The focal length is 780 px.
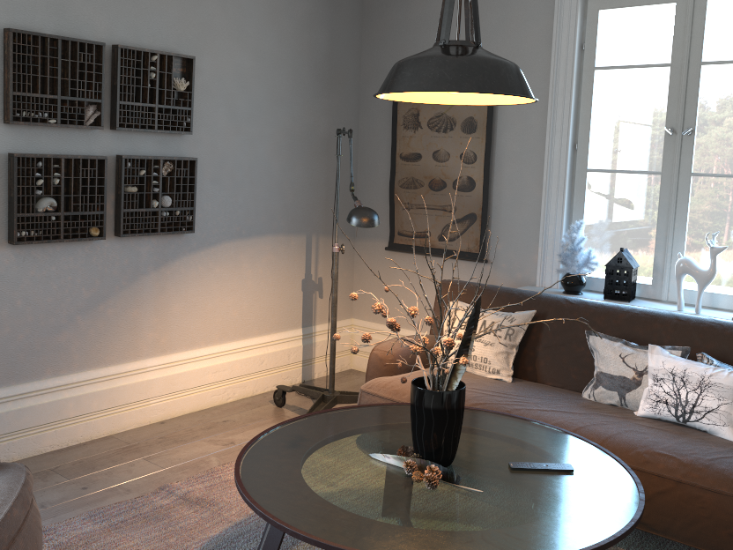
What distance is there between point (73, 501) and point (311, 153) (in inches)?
102

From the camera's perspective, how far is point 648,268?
13.8 feet

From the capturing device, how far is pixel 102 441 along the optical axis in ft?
13.1

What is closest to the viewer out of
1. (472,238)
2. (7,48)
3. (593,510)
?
(593,510)

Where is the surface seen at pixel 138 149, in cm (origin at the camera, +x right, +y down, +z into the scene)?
(-118, -65, 405)

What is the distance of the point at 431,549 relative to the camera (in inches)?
79.1

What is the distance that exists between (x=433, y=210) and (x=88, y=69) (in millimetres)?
2225

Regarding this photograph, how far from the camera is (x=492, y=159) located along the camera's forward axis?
185 inches

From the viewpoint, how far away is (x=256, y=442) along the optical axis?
2716mm

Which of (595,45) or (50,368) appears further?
(595,45)

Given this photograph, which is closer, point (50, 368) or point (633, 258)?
point (50, 368)

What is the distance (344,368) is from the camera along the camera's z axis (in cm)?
549

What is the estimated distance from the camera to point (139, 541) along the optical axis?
2922 millimetres

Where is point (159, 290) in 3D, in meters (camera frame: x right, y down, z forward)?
(-1.13, 0.08, 4.26)

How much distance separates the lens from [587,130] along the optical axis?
172 inches

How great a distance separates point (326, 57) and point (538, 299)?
218 cm

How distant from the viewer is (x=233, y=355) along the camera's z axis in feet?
15.4

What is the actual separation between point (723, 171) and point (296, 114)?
2485 mm

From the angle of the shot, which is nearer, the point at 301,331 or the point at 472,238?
the point at 472,238

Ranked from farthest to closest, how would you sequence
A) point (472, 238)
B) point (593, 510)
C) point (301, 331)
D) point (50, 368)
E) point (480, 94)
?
point (301, 331), point (472, 238), point (50, 368), point (480, 94), point (593, 510)

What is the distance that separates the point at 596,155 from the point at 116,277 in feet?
8.79

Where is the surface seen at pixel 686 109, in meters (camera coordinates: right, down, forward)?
(1.65, -0.85, 4.01)

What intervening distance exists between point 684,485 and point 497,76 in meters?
1.65
